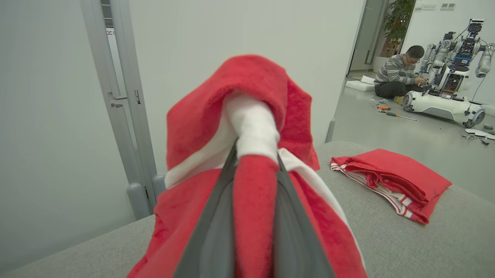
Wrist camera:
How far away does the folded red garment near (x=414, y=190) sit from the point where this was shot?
0.351 metres

